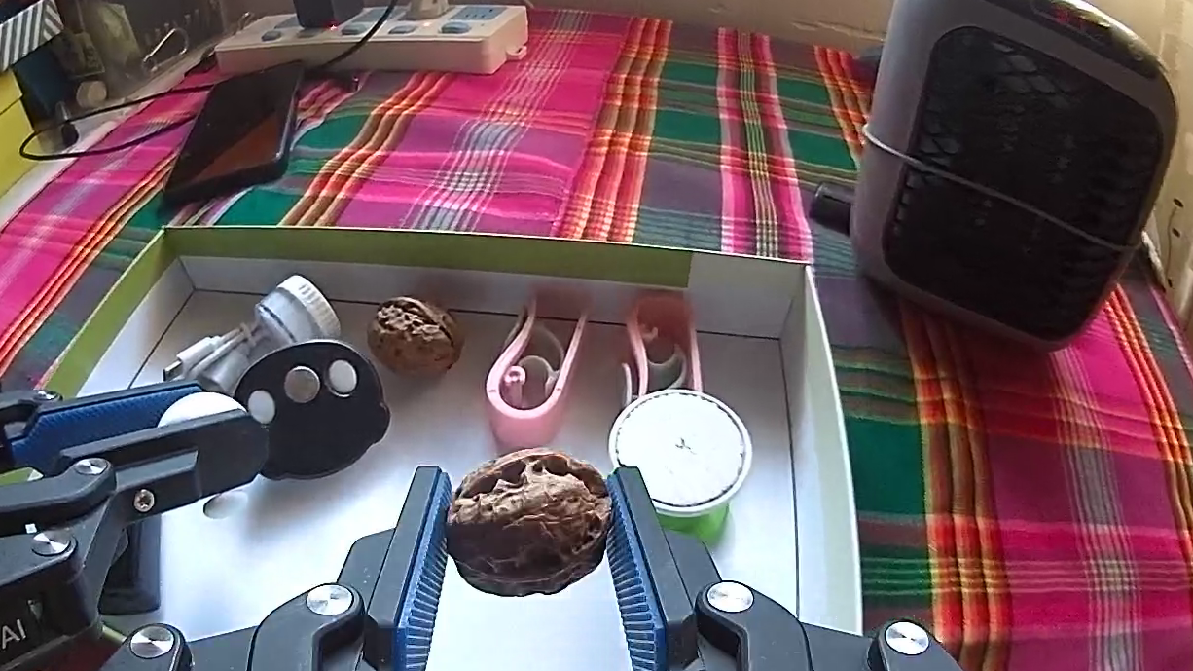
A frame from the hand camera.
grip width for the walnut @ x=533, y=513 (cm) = 2.9
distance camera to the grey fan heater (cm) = 15.1
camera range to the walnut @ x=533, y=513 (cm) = 10.0
